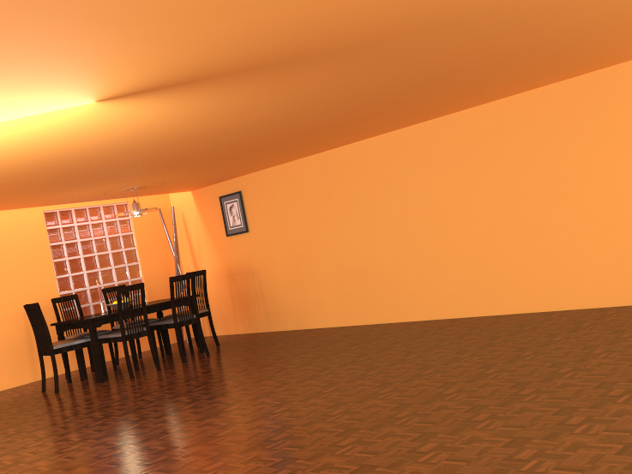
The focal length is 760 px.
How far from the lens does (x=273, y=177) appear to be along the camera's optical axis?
311 inches

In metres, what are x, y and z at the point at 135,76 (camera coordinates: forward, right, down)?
(3.22, -0.77, -0.68)

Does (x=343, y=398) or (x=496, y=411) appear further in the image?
(x=343, y=398)

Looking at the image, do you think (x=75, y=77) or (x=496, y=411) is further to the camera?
(x=496, y=411)

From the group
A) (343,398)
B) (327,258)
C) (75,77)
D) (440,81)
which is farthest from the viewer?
(327,258)

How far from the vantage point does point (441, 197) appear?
6.60 meters

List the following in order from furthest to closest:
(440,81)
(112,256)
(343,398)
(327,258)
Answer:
(112,256)
(327,258)
(440,81)
(343,398)

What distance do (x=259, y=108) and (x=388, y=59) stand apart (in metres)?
0.94

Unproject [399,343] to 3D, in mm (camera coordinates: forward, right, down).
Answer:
(5812, 631, 811)

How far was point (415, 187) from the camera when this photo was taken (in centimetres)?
676

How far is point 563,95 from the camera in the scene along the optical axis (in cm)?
580

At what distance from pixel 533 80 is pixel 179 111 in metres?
2.69

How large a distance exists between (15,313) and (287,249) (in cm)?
283

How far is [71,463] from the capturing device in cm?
377

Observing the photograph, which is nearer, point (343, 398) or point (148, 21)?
point (148, 21)

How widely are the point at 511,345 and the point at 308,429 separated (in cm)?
183

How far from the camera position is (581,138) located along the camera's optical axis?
5.75 meters

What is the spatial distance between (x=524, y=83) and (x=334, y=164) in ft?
7.31

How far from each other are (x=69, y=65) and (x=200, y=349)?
485cm

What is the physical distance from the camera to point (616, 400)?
10.6 feet

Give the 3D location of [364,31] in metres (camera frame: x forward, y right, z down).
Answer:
(3.24, 0.20, -0.86)

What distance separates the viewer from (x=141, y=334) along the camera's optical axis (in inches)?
261

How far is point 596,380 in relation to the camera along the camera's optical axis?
3635mm
